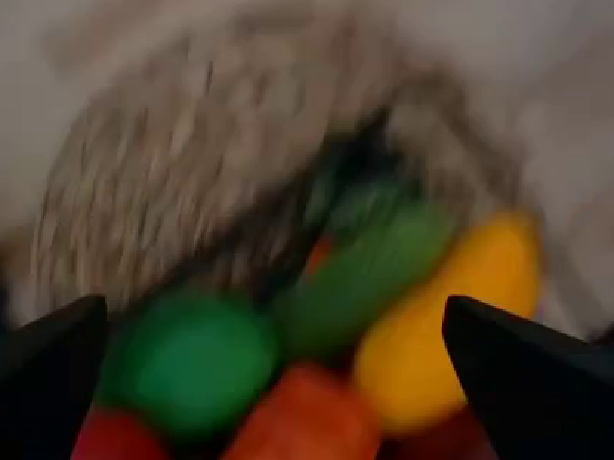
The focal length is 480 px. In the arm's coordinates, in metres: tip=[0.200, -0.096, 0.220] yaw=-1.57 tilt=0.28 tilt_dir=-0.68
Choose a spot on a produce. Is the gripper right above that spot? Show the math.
Produce: at (191, 364)
Going straight down, the gripper lands at: (196, 221)
Offset right in the image ~ -0.014 m
Offset up in the image ~ -0.050 m
Image right, in the arm's axes = (cos(yaw), sin(yaw)) = (cos(-1.57), sin(-1.57)) = (0.001, -1.000)
Image up, in the arm's axes = (-sin(yaw), cos(yaw)) = (1.000, 0.001)
Move = offset right * image right + offset up * image up = -0.014 * (0.001, -1.000) + (-0.050) * (1.000, 0.001) = (-0.050, 0.014) m
Target = tip + move = (0.200, -0.096) + (-0.050, 0.014) = (0.150, -0.082) m
Length of the move = sqrt((-0.050)**2 + 0.014**2) = 0.052 m
Lined up (within 0.02 m)? 0.052 >= 0.02, so no
